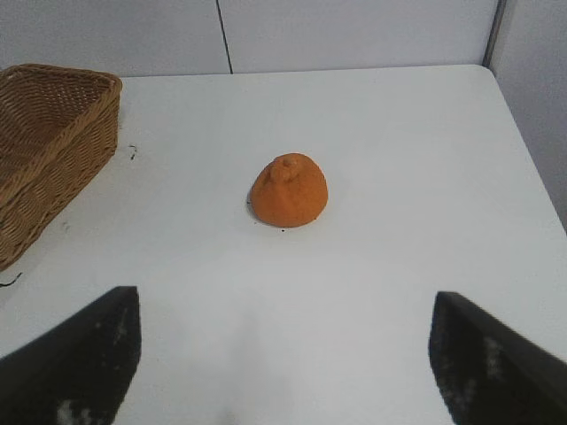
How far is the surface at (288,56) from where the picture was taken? Approximately 68.4 centimetres.
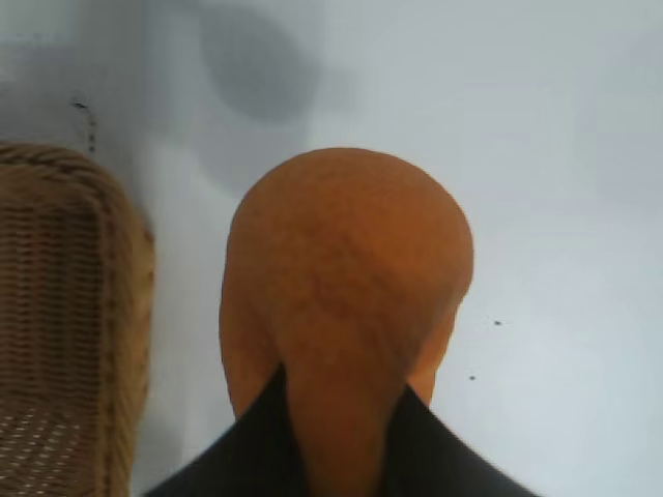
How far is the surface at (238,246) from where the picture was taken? Approximately 13.2 centimetres.
